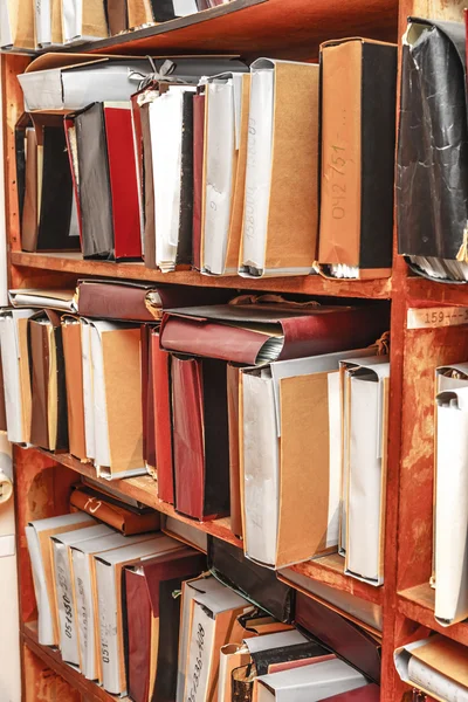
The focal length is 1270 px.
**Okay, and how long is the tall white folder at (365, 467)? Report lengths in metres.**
0.30

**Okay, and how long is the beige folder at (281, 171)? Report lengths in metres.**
0.29

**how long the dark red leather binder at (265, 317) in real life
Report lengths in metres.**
0.33

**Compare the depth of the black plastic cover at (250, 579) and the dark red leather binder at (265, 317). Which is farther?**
black plastic cover

